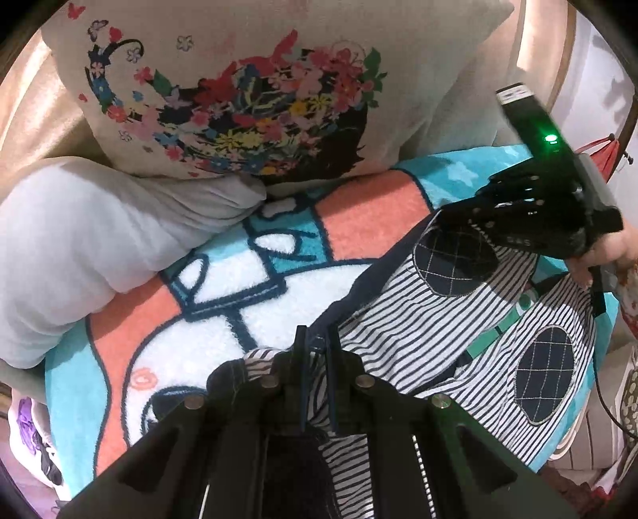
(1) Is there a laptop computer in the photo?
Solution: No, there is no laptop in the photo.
(2) Guess how far the blue-coral-white cartoon blanket at pixel (223,303) is from the lens. (in cm) Reply in plain English.
Solution: Looking through the camera, the blue-coral-white cartoon blanket at pixel (223,303) is about 20.0 centimeters away.
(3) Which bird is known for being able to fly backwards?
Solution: The hummingbird
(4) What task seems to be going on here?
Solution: Someone seems to be using hand-held grippers to handle or fold a striped piece of fabric.
(5) What's the camera's distance to the spot at (247,87), in cm? Reply in plain English.
Solution: The camera depth at the spot at (247,87) is 10.4 centimeters.
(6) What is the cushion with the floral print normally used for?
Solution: Resting or leaning on
